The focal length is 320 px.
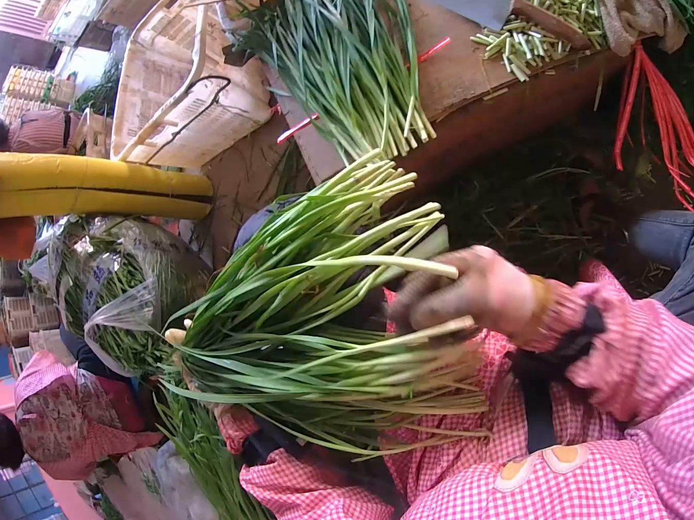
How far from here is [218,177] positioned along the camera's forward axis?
3.291 ft

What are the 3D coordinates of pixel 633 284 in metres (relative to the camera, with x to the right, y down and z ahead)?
(0.657, 0.052, 0.508)

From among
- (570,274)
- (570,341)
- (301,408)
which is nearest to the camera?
(570,341)

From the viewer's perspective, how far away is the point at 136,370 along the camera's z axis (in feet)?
1.810

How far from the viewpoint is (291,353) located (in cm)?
28.2

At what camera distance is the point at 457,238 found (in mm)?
617

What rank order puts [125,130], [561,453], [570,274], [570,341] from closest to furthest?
[561,453] < [570,341] < [570,274] < [125,130]

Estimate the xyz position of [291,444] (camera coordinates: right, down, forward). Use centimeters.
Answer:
(-6.6, 20.0, 30.2)

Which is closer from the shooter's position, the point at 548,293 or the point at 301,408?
the point at 548,293

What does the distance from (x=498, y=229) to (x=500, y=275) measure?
0.379 m

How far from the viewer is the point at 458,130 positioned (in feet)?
1.449

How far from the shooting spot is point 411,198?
2.203ft

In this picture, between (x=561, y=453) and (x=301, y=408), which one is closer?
(x=561, y=453)

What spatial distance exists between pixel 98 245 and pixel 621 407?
954 millimetres

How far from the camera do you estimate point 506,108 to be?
41.6 cm

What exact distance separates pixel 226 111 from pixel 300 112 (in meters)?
0.383

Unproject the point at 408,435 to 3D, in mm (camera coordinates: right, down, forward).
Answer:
(65, 198, 313)

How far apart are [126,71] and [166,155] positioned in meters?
0.410

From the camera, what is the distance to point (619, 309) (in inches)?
6.89

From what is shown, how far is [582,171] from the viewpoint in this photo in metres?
0.500

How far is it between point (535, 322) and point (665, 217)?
0.356 metres

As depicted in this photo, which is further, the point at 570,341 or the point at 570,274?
the point at 570,274

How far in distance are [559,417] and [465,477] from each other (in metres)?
0.113
